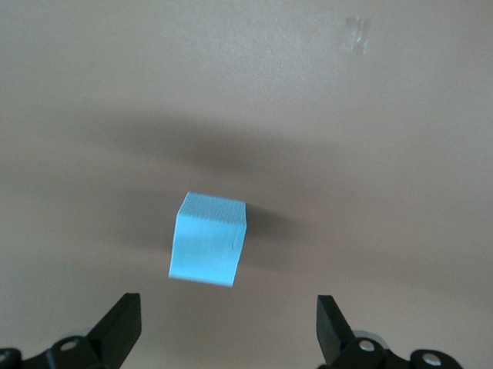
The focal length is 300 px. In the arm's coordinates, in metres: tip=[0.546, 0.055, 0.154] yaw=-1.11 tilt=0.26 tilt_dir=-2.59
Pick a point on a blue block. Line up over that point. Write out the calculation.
Blue block: pixel (211, 222)
Spot straight below the gripper: (233, 223)
Offset right in the image ≈ -0.018 m
Offset up in the image ≈ 0.004 m
Image right, in the arm's axes = (cos(yaw), sin(yaw)) = (cos(-1.11), sin(-1.11)) = (0.445, -0.896)
Image up, in the arm's axes = (-sin(yaw), cos(yaw)) = (0.896, 0.445)
Move = offset right × image right + offset up × image up = -0.018 × (0.445, -0.896) + 0.004 × (0.896, 0.445) = (-0.004, 0.018) m
Target = tip + move = (0.546, 0.055) + (-0.004, 0.018) = (0.542, 0.073) m
Distance to move = √((-0.004)² + 0.018²) = 0.018 m
Already lined up (within 0.02 m)? 0.018 < 0.02, so yes
